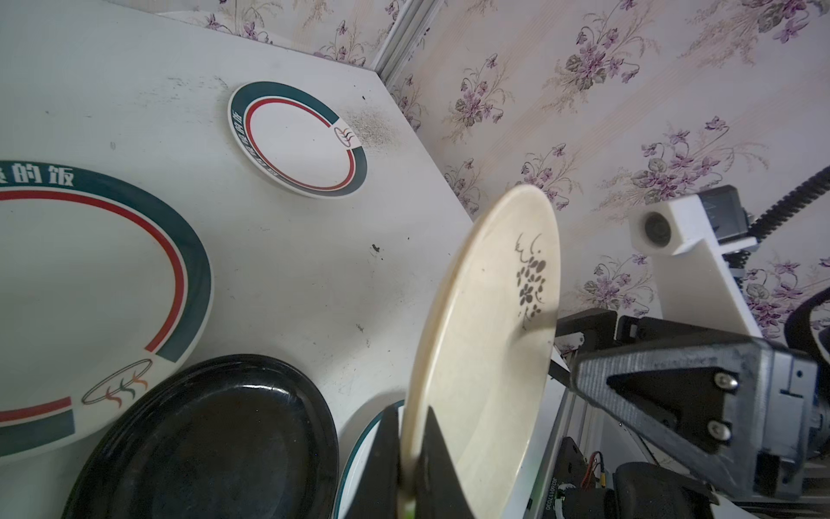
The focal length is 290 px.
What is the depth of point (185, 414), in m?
0.197
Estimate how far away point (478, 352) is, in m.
0.139
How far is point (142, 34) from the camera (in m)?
0.326
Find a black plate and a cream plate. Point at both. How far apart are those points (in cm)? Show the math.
Black plate: at (223, 446), depth ≈ 20.4 cm
Cream plate: at (108, 280), depth ≈ 20.8 cm
Gap in the image plane ≈ 13.8 cm
Depth gap = 20.8 − 20.4 = 0.4 cm
Distance = √(gap in the image plane² + depth gap²) = √(13.8² + 0.4²) = 13.8 cm
